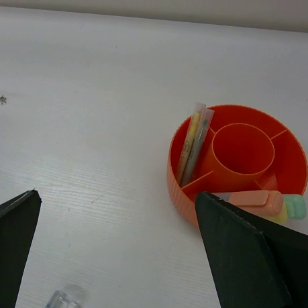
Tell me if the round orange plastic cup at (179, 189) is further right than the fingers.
yes
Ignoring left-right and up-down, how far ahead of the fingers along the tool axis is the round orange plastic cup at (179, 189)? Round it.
3 in
